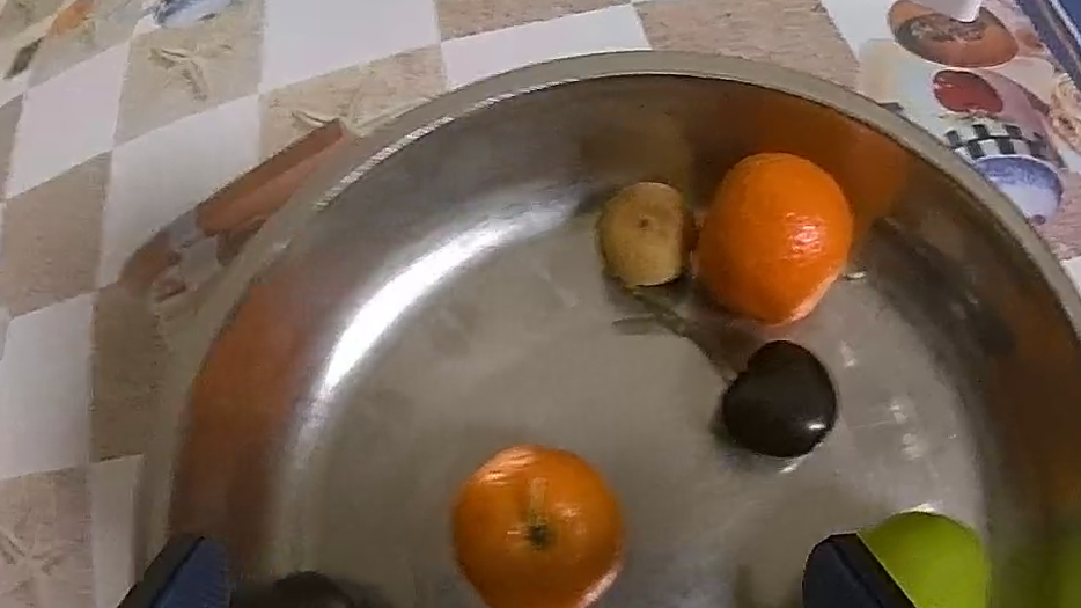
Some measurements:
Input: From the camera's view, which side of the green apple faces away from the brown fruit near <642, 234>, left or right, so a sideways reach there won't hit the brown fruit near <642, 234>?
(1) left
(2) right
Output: (2) right
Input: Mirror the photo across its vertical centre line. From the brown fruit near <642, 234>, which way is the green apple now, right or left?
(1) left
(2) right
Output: (1) left
